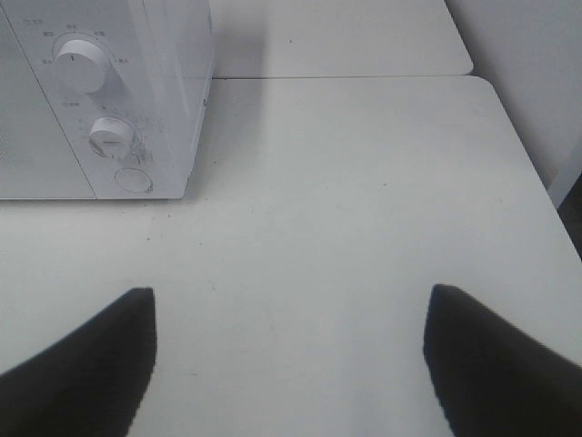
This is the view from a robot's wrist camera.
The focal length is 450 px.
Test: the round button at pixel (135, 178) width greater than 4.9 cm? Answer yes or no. no
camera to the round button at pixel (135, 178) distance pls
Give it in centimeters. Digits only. 46.2
